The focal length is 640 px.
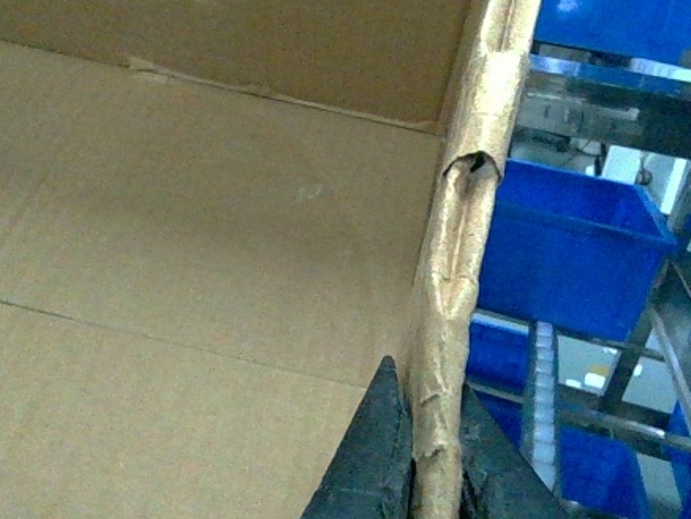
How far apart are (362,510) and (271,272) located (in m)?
0.225

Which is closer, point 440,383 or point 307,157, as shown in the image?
point 440,383

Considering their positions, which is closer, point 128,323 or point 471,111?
point 471,111

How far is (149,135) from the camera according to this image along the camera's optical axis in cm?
32.5

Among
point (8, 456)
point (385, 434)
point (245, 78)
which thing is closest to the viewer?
point (385, 434)

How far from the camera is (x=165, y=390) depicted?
0.260 meters

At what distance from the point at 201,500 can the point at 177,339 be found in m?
0.067

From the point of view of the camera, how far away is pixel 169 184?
0.311 meters

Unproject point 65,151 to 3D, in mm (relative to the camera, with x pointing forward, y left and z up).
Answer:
(319, 141, 55)

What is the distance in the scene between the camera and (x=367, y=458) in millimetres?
74

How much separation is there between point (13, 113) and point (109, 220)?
0.294 ft

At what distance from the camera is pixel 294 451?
0.816 ft

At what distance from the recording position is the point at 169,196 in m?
0.308

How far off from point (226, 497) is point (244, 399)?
0.038 metres

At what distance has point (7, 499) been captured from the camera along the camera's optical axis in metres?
0.239

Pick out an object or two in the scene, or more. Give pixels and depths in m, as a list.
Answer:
- box [125,192]: 0.308 m

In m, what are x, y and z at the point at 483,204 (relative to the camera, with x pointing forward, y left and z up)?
(0.089, -0.019, 0.008)

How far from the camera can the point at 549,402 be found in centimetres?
90.2
